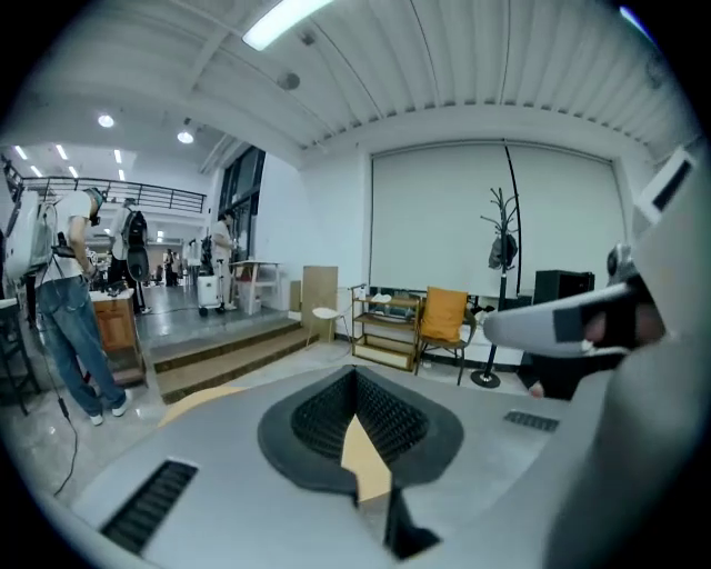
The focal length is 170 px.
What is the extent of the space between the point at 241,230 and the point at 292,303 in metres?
3.052

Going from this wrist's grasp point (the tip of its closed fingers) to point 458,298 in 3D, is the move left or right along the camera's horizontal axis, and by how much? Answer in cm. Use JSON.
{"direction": "right", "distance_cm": 99.4}

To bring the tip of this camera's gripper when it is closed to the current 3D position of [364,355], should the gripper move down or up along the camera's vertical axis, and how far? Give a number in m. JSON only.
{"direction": "down", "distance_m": 0.714}

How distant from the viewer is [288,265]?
265.3 centimetres

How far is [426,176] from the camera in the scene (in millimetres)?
1763

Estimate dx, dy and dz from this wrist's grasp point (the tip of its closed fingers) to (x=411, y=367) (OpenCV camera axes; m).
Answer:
(0.547, 0.753, 1.383)

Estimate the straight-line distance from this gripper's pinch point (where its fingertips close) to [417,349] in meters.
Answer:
1.592

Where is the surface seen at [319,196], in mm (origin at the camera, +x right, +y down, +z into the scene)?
(-514, -1299, 2281)

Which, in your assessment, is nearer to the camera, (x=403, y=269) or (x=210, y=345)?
(x=210, y=345)

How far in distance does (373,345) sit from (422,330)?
2.226 ft

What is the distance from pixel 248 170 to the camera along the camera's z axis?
151.76 inches

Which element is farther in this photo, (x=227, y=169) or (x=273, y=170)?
(x=227, y=169)

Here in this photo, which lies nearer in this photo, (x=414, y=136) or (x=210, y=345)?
(x=210, y=345)

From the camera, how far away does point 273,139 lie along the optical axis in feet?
5.969

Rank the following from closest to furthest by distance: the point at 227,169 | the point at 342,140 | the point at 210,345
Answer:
the point at 210,345 → the point at 342,140 → the point at 227,169

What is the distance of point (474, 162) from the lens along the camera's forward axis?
146.1cm

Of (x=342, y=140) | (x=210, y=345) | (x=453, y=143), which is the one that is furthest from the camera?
(x=342, y=140)

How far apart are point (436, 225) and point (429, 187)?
1.590 ft

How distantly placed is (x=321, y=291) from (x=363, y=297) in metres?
0.798

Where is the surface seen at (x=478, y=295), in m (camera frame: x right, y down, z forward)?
(1.341, 0.115, 1.583)

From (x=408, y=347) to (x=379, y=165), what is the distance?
2.384m

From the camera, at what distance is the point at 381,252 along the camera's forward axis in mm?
2115

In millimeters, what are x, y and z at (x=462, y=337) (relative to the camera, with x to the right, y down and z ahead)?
(1124, 550, 1531)

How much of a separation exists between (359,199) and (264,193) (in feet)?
7.370

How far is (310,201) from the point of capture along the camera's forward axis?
2.370 metres

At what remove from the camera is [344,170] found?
2057mm

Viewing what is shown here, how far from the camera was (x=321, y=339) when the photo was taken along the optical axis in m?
2.204
